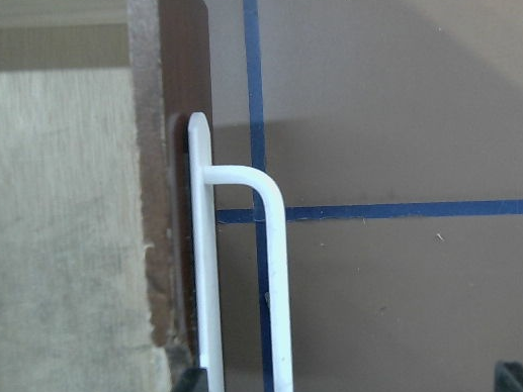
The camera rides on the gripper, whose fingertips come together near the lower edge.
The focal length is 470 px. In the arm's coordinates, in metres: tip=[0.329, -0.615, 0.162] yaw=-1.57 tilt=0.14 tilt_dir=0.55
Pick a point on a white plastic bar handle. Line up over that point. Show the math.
White plastic bar handle: pixel (206, 175)
Going straight down, the gripper lands at: (351, 292)
Gap right in the image ≈ -0.051 m
Gap up in the image ≈ 0.070 m
Image right, in the arm's axes = (cos(yaw), sin(yaw)) = (cos(-1.57), sin(-1.57)) = (0.001, -1.000)
Image up, in the arm's axes = (-sin(yaw), cos(yaw)) = (1.000, 0.001)
Move = gap right × image right + gap up × image up = -0.051 × (0.001, -1.000) + 0.070 × (1.000, 0.001) = (0.070, 0.051) m
Target = tip + move = (0.329, -0.615) + (0.070, 0.051) = (0.399, -0.564) m
Length of the move = √(0.070² + 0.051²) = 0.087 m
Lined up before moving (within 0.02 m)? 0.087 ≥ 0.02, so no
